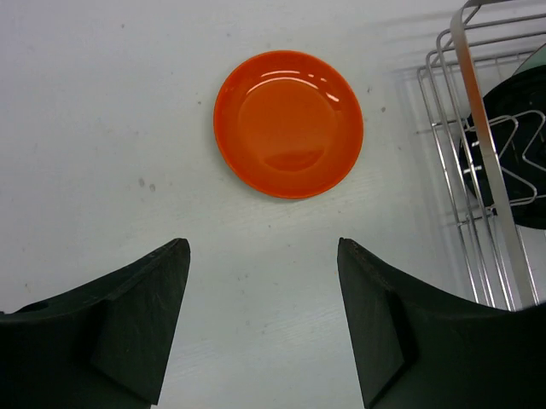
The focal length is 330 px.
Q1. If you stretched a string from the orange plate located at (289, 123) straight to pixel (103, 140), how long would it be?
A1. Best guess: 18.6 cm.

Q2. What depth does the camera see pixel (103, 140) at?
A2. The depth is 32.6 cm.

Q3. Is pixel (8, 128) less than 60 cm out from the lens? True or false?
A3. true

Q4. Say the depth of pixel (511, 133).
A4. About 32.3 cm from the camera.

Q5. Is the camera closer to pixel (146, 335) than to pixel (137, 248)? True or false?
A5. true

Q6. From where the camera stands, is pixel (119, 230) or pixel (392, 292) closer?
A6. Pixel (392, 292), it seems.

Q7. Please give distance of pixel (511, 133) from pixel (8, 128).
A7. Around 48.6 cm.

